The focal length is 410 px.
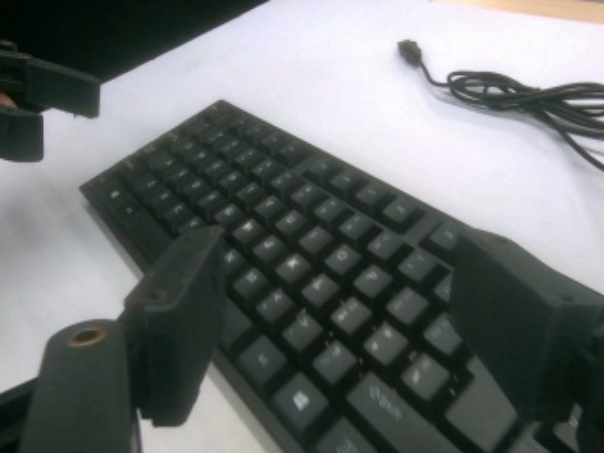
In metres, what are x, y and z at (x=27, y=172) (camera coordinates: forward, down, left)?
(0.339, -0.045, 0.229)

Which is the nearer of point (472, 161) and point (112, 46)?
point (472, 161)

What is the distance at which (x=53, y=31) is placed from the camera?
0.46 metres

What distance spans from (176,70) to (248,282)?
0.32m

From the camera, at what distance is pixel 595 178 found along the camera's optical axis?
8.93 inches

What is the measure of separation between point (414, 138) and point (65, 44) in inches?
16.66

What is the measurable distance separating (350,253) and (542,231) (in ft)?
0.34

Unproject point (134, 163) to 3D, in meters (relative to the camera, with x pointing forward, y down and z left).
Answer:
(0.287, -0.044, 0.117)

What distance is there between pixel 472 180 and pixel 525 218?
0.04 metres

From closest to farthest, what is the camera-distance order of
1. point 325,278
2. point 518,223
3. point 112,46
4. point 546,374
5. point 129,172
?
point 546,374 → point 325,278 → point 518,223 → point 129,172 → point 112,46

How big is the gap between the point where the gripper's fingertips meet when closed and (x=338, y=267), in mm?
78

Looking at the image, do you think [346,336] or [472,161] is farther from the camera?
[472,161]

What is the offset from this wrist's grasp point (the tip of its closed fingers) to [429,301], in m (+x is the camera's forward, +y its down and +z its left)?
(0.061, 0.025, -0.045)

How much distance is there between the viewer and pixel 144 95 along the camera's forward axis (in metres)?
0.40

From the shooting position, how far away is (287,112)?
13.14 inches

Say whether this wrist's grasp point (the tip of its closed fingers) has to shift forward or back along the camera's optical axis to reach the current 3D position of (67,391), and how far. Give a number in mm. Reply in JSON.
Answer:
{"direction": "back", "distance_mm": 60}

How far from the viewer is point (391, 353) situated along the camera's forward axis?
0.16 meters

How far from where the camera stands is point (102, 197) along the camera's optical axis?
0.884 ft

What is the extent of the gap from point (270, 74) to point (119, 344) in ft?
1.19

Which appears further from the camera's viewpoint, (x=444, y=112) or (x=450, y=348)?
(x=444, y=112)

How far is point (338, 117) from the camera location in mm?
314

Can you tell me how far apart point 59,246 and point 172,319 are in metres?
0.25

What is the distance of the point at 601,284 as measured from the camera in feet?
0.60

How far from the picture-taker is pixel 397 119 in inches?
11.80

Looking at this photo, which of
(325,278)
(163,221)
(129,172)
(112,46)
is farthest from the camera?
(112,46)

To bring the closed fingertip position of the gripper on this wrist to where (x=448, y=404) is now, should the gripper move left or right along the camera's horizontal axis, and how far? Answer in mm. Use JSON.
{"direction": "right", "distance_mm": 42}

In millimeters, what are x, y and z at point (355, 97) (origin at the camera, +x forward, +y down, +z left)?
(332, -105, -43)
